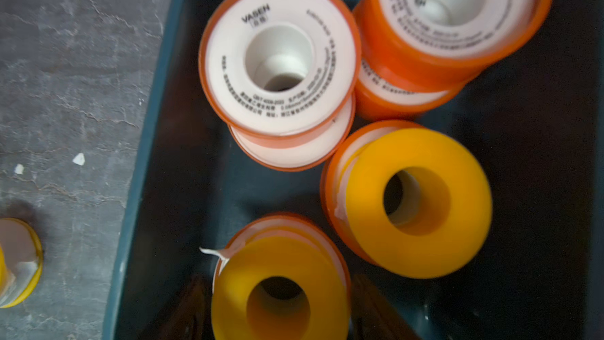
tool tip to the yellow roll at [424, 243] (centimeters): 6
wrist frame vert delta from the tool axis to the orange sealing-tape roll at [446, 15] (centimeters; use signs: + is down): -10
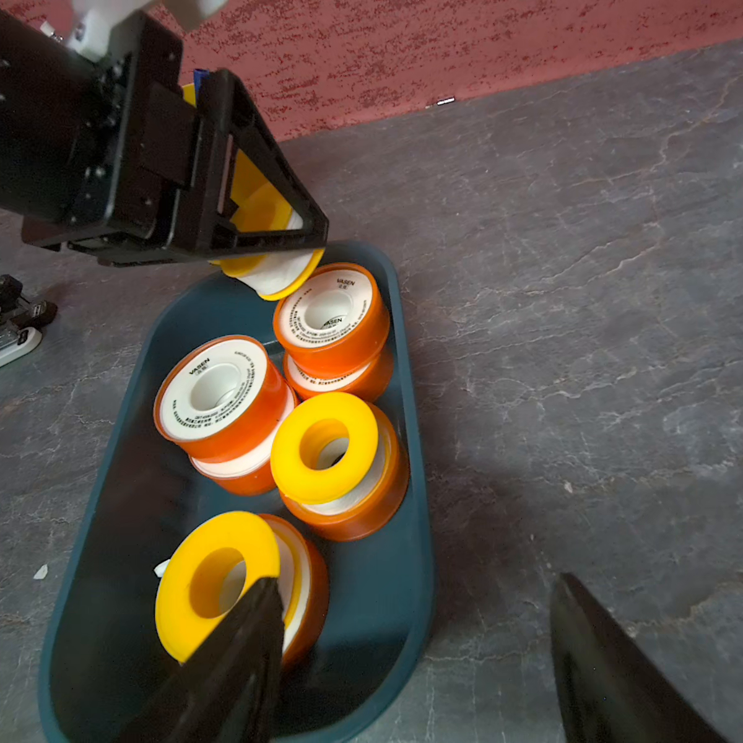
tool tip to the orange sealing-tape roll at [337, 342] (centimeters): 17
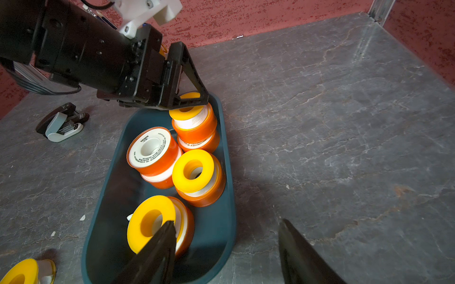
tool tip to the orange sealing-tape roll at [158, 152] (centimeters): 17
